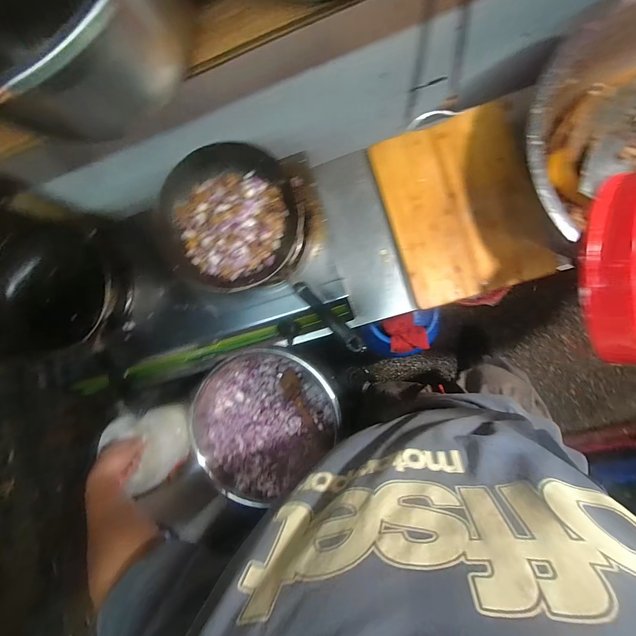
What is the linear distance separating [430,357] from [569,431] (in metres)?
0.632

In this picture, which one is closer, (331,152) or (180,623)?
(180,623)

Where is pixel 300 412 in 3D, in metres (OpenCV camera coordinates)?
(-0.045, 0.243, 0.803)

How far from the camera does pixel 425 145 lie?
2.263ft

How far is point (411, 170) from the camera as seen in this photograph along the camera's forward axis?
696 millimetres

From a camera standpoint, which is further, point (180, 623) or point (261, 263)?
point (261, 263)

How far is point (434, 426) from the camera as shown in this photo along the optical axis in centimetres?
42.9

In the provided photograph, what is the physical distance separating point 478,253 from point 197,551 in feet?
2.346

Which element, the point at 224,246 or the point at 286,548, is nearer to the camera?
the point at 286,548

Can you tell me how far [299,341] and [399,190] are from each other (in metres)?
0.412

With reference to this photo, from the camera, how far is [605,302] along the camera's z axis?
0.236 metres

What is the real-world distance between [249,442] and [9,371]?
541 millimetres

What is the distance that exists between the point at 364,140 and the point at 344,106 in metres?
0.121

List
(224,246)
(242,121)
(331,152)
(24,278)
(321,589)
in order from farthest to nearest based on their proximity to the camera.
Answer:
1. (331,152)
2. (242,121)
3. (24,278)
4. (224,246)
5. (321,589)

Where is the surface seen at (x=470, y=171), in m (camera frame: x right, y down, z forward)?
(0.338, -0.324, 0.690)

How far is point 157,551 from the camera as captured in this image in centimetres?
40.0

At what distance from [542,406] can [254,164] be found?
2.491ft

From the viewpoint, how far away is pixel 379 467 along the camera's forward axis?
36.6cm

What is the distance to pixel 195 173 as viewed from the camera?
23.90 inches

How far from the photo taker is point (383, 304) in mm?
723

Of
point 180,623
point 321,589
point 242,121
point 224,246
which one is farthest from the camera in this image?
point 242,121

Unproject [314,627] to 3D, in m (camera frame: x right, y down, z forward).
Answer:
(-0.002, 0.208, 0.209)

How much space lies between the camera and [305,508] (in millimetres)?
344
